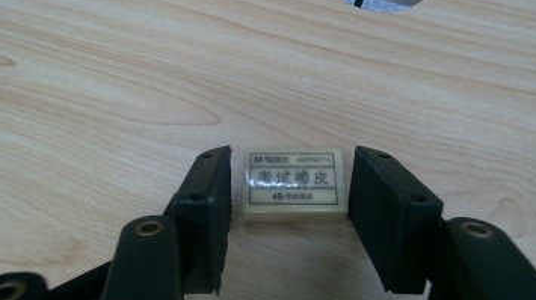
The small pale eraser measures 0.031 metres across.
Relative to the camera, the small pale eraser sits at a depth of 0.103 metres.
